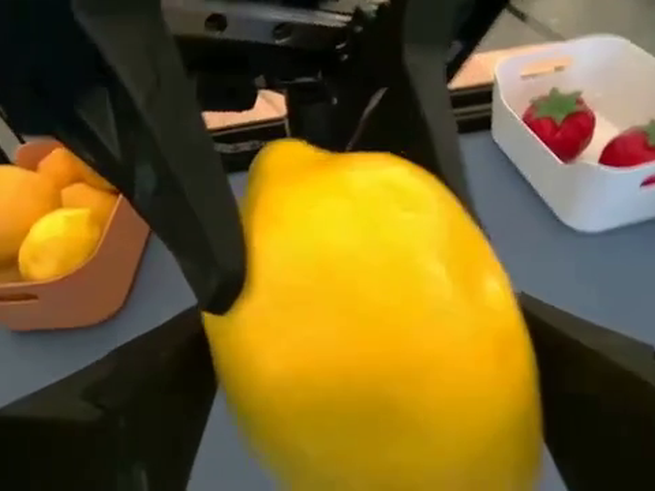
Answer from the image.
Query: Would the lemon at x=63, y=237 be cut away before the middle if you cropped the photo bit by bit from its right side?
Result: no
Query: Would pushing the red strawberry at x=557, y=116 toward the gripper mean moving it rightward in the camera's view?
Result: no
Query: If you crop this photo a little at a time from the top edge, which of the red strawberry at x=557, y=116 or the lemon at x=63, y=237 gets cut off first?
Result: the red strawberry
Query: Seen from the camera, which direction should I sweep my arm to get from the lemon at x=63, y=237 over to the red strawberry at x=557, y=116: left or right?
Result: right
